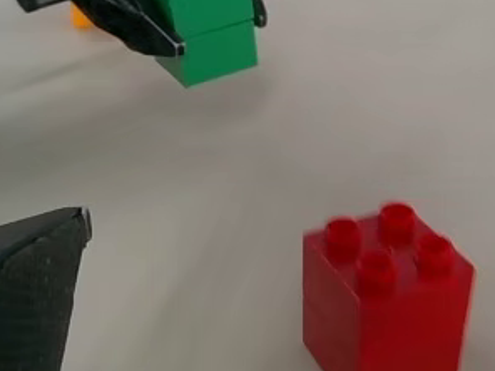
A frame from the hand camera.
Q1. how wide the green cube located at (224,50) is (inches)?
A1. 0.7 inches

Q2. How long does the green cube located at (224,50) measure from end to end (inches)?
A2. 1.4 inches

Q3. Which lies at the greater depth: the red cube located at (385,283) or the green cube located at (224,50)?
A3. the green cube

